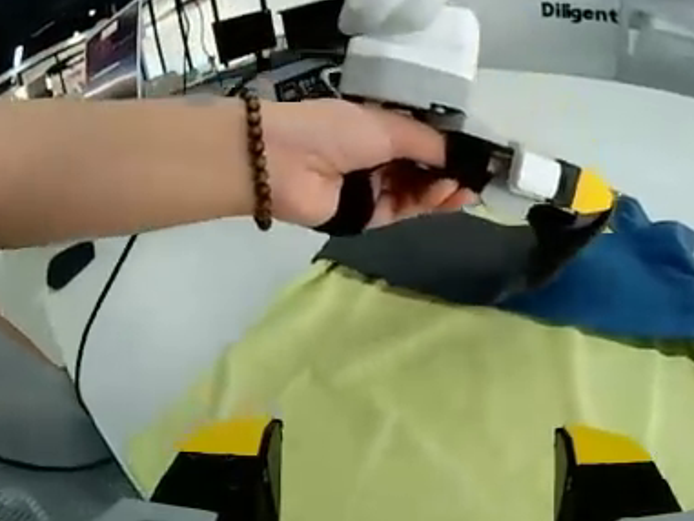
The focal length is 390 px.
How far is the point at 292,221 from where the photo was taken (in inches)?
7.30

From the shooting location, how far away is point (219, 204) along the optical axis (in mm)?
164

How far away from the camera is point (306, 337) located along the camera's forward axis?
28.4 cm

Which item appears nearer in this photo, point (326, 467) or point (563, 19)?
point (326, 467)

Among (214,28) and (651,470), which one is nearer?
(651,470)

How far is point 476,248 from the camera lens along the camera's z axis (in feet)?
1.048

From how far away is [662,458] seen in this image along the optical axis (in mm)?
138

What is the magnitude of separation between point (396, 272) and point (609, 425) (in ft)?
0.655

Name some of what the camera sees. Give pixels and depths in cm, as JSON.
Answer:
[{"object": "dark sleeve", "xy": [432, 250], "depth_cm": 32.9}, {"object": "yellow-and-blue T-shirt", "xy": [441, 414], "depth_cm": 21.0}]

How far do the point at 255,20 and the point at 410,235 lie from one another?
3099mm

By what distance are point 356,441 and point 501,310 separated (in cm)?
13.9

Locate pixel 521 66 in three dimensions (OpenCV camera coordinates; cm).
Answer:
(118.4, -137.8, 225.7)

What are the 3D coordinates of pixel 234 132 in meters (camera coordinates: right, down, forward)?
(-0.049, -0.054, 0.153)

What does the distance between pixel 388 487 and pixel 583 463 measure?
0.448 ft

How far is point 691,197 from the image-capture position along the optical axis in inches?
12.27

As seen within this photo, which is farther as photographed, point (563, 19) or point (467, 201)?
point (563, 19)

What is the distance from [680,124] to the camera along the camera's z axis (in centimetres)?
48.8

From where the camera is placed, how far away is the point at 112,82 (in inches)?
25.23
